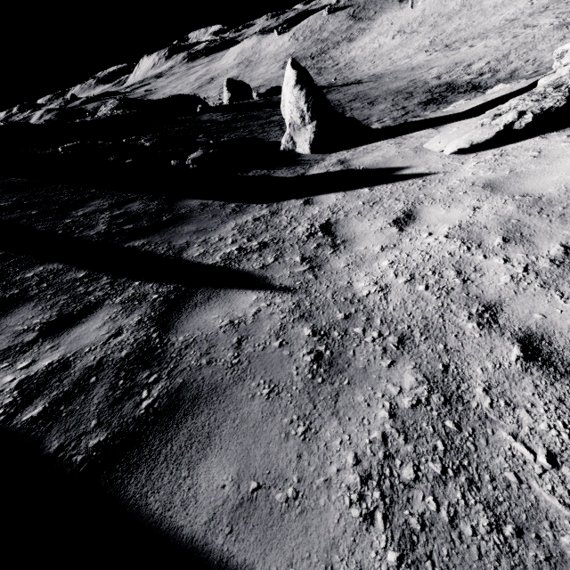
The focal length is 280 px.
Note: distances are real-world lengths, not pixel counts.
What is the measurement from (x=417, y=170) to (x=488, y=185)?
164 centimetres

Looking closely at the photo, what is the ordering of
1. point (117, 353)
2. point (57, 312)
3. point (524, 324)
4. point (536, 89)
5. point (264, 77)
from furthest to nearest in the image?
point (264, 77), point (536, 89), point (57, 312), point (117, 353), point (524, 324)

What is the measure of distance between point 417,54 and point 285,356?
5659cm

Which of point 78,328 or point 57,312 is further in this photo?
point 57,312

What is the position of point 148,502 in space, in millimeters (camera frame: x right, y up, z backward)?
(-730, -1163, -1522)

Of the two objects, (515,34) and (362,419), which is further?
(515,34)

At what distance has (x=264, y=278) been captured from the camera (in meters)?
3.27

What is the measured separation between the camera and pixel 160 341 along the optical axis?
2.54 meters

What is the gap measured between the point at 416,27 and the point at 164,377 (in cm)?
8248

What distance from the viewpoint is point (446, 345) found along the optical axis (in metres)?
2.10

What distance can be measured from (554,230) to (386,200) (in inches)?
85.8

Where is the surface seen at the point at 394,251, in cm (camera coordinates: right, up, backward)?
(123, 38, -321)

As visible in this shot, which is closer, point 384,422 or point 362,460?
point 362,460

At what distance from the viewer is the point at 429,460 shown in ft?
5.05

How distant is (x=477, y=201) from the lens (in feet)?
11.4

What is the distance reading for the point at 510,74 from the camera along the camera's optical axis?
1791 centimetres

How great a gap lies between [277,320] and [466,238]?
211 cm

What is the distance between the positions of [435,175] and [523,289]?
3231mm

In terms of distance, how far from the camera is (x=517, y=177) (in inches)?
143

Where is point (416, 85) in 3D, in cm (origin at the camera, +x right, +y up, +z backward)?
(1030, 1568, -2234)

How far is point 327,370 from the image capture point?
2100mm

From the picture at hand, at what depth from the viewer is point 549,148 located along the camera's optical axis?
407 cm

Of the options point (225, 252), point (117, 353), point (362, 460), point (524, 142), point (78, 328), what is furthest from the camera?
point (524, 142)
